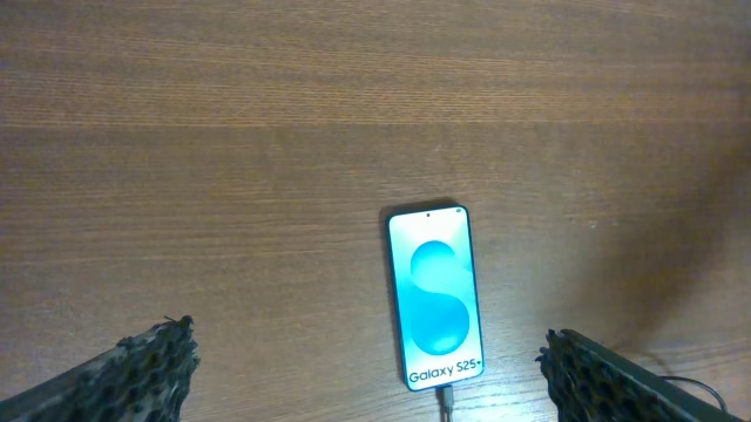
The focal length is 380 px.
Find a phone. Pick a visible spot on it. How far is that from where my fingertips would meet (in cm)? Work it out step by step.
Where the fingertips would meet: at (372, 346), depth ≈ 9.5 cm
Phone: at (428, 235), depth ≈ 33.0 cm
Forward = object depth - fingertip depth = 33.0 - 9.5 = 23.5 cm
Right of the fingertips ≈ 4.6 cm
Down from the fingertips ≈ -1.3 cm
Distance = √(forward² + right² + down²) = √(23.5² + 4.6² + (-1.3)²) = 24.0 cm
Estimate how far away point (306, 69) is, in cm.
31.5
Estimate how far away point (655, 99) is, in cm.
40.4
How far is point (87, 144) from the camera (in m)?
0.278
